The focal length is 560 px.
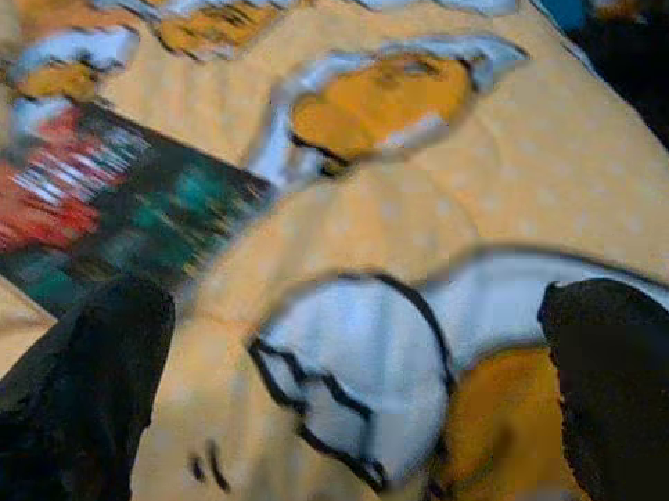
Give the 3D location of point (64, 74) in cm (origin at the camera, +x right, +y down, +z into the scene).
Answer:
(-24.1, -15.7, 50.1)

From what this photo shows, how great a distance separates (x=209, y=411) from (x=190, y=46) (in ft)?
1.18

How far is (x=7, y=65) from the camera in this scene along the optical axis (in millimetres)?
488

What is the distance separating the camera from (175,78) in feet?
1.55

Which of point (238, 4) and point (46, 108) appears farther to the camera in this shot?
point (238, 4)

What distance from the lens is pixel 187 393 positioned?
11.27 inches

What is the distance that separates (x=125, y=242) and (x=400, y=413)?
187 mm

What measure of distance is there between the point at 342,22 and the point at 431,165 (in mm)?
222

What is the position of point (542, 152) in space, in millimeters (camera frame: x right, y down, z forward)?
(128, -60, 356)

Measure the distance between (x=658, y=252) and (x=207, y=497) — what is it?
10.62 inches

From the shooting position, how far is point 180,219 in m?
0.34

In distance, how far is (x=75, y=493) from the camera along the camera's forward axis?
64 millimetres

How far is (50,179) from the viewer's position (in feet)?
1.24

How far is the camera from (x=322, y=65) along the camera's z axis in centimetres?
45.0

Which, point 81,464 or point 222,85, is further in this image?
point 222,85

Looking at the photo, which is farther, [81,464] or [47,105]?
[47,105]

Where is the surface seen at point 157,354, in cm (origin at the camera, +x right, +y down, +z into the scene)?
(-3.0, 1.8, 9.6)

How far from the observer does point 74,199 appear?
36.3cm

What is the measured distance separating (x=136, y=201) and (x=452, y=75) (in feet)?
0.79

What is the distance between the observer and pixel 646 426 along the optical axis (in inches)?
2.95

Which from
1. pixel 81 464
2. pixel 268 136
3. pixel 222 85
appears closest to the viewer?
pixel 81 464

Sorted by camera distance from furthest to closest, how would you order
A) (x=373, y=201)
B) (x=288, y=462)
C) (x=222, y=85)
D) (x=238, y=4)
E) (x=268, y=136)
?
(x=238, y=4), (x=222, y=85), (x=268, y=136), (x=373, y=201), (x=288, y=462)

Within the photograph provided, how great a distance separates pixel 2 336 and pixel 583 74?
0.44 meters
